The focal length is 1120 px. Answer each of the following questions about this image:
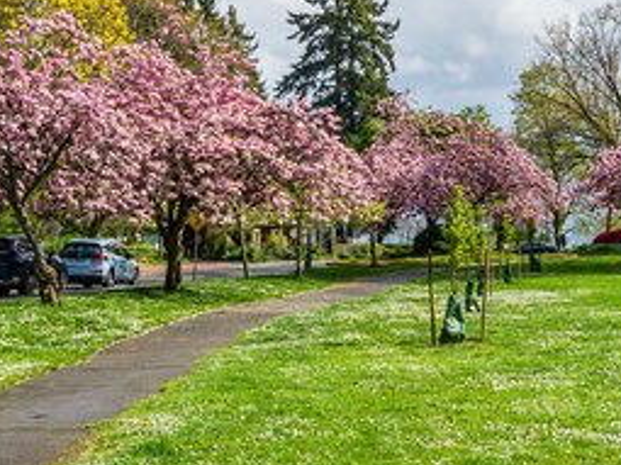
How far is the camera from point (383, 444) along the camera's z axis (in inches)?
416

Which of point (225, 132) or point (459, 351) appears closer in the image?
point (459, 351)

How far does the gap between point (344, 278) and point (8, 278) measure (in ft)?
59.6

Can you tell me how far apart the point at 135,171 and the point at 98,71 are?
21.3 feet

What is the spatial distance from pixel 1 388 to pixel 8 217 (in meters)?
35.2

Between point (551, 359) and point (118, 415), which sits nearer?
point (118, 415)

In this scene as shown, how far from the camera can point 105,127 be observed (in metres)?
27.9

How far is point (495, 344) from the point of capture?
19974 millimetres

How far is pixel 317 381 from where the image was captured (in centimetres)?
1517

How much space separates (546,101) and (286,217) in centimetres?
4383

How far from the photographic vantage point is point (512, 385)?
47.4 feet

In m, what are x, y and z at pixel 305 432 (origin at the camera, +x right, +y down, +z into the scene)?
(-0.05, 2.00, 11.32)

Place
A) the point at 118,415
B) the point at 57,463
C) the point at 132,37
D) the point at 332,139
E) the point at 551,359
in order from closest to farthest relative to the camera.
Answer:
the point at 57,463 → the point at 118,415 → the point at 551,359 → the point at 332,139 → the point at 132,37

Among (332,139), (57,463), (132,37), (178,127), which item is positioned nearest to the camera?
(57,463)

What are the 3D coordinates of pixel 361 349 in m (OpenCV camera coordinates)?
(0.89, 2.03, 19.60)

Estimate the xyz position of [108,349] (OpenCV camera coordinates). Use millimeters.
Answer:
(-3678, 2118, 20351)

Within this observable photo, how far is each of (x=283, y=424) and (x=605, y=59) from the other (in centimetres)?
7007

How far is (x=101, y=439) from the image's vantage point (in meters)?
11.5

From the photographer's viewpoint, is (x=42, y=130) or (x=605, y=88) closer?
(x=42, y=130)

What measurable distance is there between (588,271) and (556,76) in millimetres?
33544

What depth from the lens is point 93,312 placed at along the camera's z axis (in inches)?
1016

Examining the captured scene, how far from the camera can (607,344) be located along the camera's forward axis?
19427 mm

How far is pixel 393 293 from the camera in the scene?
36341 mm
